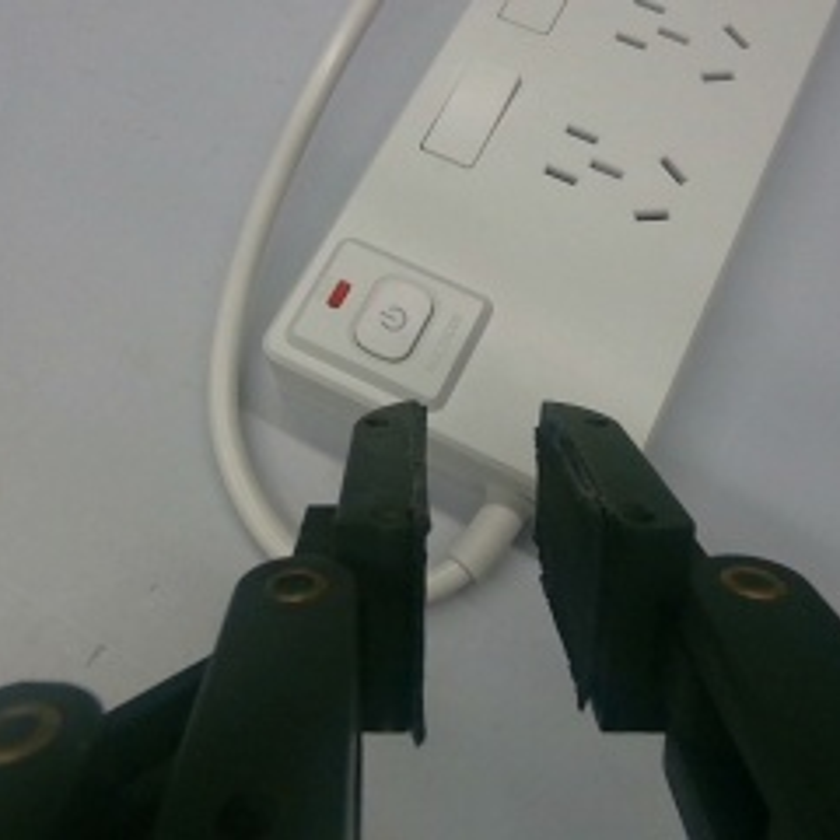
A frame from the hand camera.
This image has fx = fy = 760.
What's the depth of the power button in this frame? 0.166 metres
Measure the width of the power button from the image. 0.013 metres
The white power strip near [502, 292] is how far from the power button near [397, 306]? 0.024 metres
